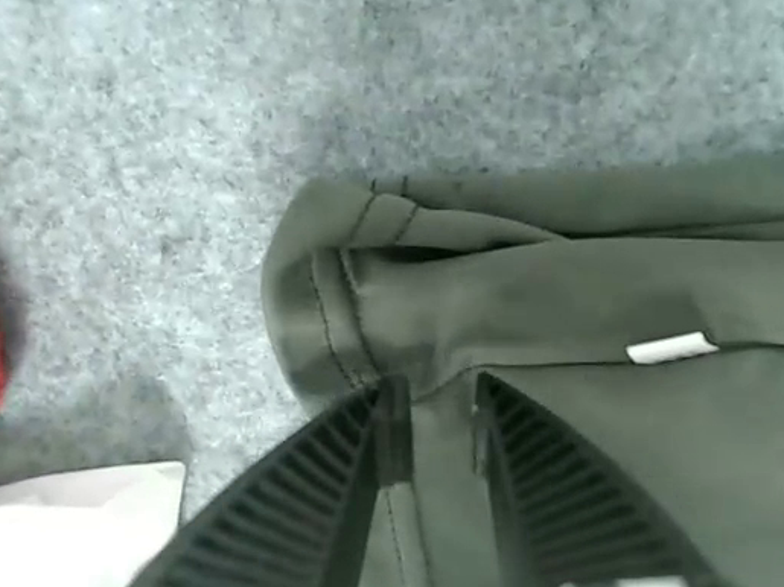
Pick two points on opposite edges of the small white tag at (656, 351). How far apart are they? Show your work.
Actual span ≈ 1.6 cm
Endpoints: (629, 357), (706, 341)
Apparent span = √((706 − 629)² + (357 − 341)²) = 79 px
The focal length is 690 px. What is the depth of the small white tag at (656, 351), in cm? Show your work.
Distance = focal length × actual span ÷ apparent span = 690 × 1.6 ÷ 79 = 14.0 cm
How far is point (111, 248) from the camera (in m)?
0.16
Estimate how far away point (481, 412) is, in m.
0.12
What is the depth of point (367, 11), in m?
0.15
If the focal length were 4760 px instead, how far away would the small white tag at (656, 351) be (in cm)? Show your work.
Distance = focal length × actual span ÷ apparent span = 4760 × 1.6 ÷ 79 = 96.4 cm
